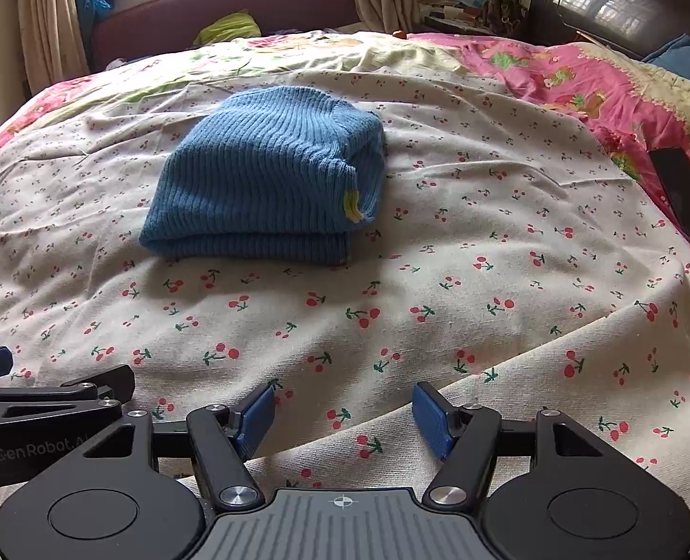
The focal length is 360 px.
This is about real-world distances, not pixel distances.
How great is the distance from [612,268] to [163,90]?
70.6cm

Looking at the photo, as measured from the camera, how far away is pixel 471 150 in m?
0.324

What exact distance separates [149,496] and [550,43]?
1.445 metres

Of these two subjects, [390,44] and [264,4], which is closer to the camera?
[390,44]

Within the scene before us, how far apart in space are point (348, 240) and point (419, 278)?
0.196ft

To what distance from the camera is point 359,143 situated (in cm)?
26.7

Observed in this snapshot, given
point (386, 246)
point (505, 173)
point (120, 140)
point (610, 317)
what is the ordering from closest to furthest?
1. point (610, 317)
2. point (386, 246)
3. point (505, 173)
4. point (120, 140)

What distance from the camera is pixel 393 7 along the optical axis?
4.735 ft

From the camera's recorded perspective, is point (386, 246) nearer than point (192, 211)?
No

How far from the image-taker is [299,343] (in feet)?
0.583

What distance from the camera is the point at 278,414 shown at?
0.157 m

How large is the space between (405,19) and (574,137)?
5.256 feet

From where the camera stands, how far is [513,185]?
297 mm

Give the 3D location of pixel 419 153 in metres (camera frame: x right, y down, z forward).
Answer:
(0.073, -0.125, 0.332)

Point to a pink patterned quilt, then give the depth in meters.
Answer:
[583,89], 0.479 meters

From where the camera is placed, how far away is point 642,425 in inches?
4.64

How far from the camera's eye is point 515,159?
32.2 centimetres

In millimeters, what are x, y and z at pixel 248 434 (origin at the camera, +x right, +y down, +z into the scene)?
(-27, 43, 91)
